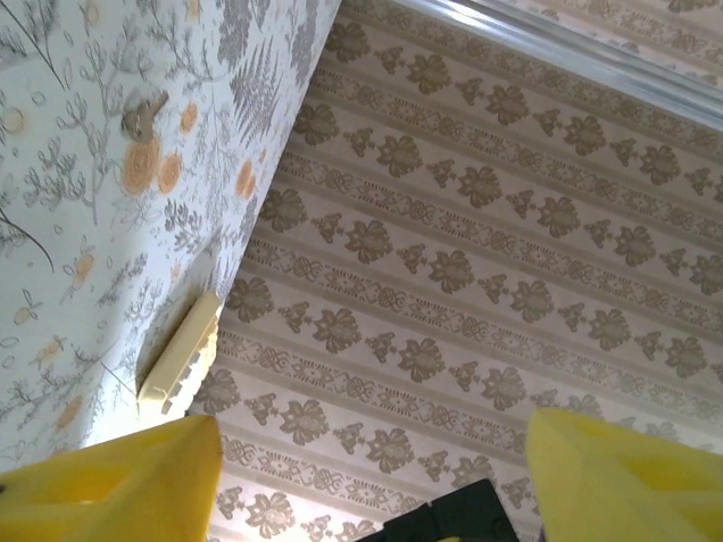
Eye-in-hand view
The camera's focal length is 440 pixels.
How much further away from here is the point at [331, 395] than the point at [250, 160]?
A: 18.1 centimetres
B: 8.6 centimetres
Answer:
A
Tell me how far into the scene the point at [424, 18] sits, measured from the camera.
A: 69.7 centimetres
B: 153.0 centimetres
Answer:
A
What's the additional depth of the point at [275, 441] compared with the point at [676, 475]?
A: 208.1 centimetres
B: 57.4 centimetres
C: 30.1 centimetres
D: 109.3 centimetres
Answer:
B
